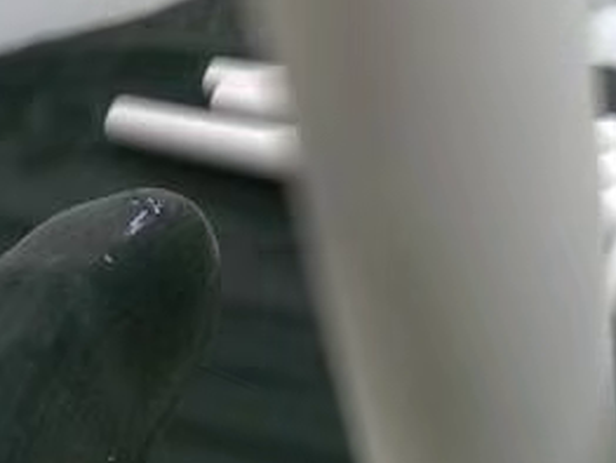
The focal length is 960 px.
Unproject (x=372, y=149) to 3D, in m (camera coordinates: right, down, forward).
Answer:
(0.005, -0.007, 0.078)

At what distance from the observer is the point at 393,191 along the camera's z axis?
0.263 feet

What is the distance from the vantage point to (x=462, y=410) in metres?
0.090

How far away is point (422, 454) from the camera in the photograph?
0.095 m

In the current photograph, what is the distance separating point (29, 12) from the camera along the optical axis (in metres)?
0.786

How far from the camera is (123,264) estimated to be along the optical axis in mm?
83

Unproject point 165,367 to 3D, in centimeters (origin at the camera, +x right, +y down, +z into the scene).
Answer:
(-1.2, 1.2, 8.7)

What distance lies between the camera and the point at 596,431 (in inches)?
3.81

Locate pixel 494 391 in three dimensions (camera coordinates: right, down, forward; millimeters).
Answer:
(18, 15, 90)

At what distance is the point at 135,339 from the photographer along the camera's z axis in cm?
8.1

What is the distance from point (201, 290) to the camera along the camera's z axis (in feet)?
0.310

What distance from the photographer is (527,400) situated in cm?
9.1
